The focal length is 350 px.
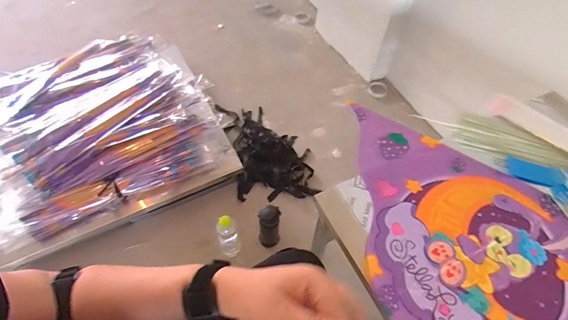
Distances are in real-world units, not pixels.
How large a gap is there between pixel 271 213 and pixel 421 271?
0.44 meters

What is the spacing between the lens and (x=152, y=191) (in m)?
1.13

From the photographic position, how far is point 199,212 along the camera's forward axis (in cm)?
120.7

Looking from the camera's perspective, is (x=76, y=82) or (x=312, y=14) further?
(x=312, y=14)

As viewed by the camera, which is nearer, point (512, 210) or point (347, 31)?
point (512, 210)

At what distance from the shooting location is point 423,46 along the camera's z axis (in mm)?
1395

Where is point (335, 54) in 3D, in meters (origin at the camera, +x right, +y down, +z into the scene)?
(0.239, -0.487, 1.621)

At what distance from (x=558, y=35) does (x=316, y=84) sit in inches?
35.01

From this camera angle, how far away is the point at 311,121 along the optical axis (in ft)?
4.73

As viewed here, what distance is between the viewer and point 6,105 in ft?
4.03

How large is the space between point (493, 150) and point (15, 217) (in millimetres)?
1313

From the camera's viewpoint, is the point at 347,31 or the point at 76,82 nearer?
the point at 76,82

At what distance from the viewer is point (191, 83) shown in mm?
1281

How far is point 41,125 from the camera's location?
3.712ft

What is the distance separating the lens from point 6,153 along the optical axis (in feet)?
3.52

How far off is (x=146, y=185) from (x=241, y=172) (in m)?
0.31

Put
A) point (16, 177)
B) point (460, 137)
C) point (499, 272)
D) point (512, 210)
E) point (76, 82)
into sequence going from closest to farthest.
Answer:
point (499, 272)
point (512, 210)
point (460, 137)
point (16, 177)
point (76, 82)

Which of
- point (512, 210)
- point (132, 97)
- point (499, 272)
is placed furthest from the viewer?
point (132, 97)

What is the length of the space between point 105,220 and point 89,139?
25.3cm

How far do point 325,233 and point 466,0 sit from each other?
0.98 meters

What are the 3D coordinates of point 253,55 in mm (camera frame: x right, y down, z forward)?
(-143, -492, 1652)

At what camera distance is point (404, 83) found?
152.3 cm

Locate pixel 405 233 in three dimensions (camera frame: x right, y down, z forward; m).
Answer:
(0.256, 0.156, 0.740)
